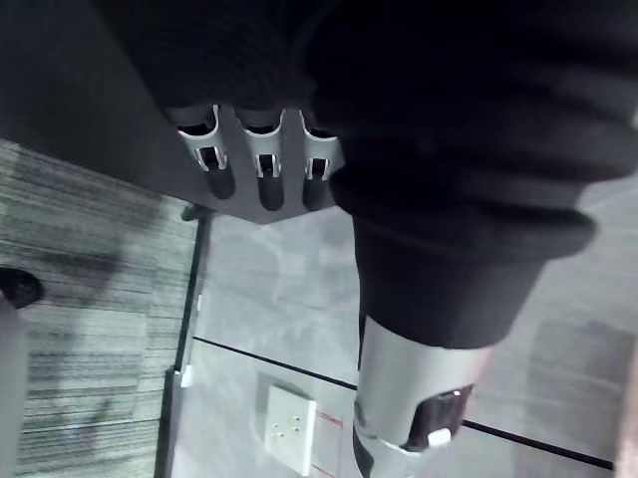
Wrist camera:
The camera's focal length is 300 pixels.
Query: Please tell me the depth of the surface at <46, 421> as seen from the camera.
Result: 51 cm
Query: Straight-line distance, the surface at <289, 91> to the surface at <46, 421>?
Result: 74 cm
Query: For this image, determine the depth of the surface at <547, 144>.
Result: 4 cm
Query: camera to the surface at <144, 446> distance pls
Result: 62 cm
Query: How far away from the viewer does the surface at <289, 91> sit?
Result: 6 cm
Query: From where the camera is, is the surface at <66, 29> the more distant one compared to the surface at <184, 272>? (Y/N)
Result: N
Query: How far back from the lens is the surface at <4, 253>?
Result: 48 cm
